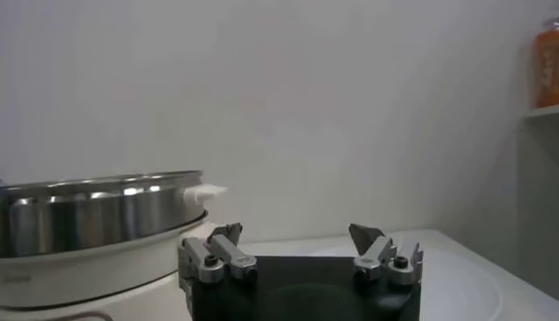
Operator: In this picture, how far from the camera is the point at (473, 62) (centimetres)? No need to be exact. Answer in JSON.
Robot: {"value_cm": 71}
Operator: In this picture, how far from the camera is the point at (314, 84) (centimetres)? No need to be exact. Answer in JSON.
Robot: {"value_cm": 74}
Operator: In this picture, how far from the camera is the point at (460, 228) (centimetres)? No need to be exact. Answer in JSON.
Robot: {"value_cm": 74}
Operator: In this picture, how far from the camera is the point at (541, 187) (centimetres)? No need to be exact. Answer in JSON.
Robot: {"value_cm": 72}
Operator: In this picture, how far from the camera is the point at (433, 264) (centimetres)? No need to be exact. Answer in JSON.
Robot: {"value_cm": 52}
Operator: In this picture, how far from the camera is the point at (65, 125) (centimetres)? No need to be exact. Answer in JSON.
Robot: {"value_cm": 81}
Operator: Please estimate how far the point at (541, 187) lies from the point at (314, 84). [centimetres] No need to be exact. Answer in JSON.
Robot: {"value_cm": 63}
